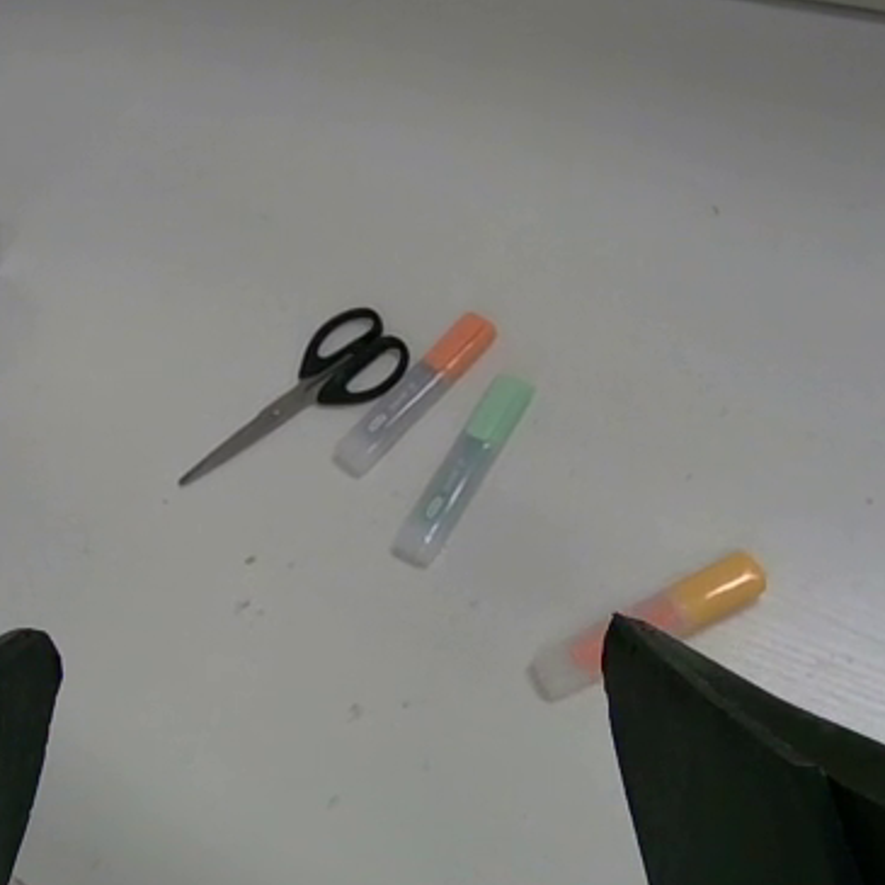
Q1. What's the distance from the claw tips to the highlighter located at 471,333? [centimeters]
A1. The fingertips are 43.1 centimeters from the highlighter located at 471,333.

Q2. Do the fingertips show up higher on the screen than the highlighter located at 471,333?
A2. No.

